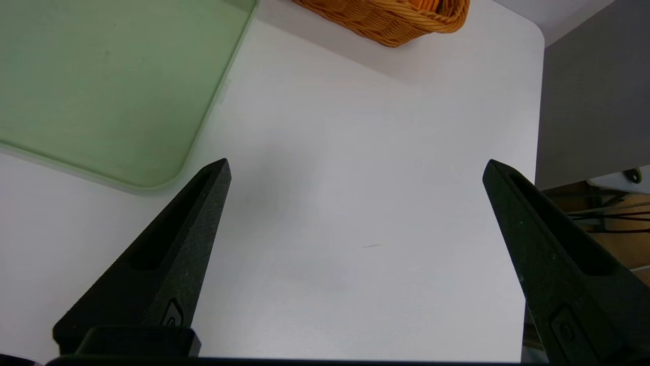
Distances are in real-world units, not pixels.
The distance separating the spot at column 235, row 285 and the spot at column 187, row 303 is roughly 23.0 cm.
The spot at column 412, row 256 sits 35.5 cm from the camera.
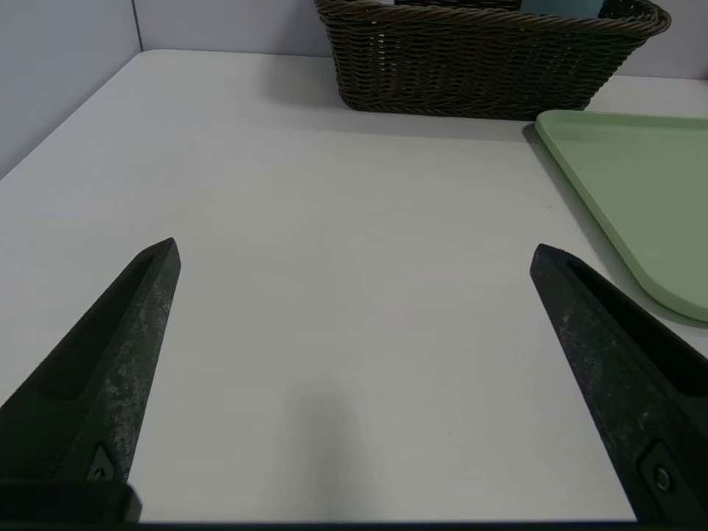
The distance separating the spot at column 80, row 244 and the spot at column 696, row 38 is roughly 69.0 cm.
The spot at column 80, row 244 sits 28.1 cm from the camera.
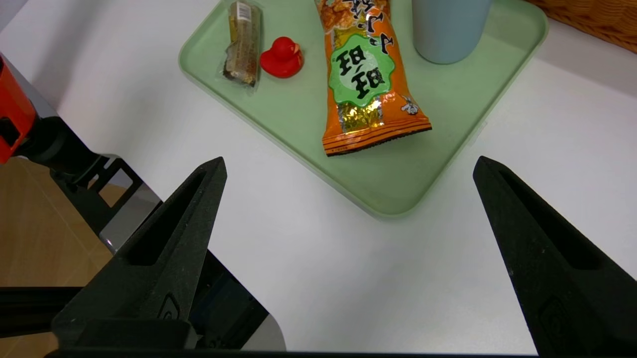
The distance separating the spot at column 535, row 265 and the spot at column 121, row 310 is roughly 9.5 cm.
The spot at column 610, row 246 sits 26.5 cm from the camera.
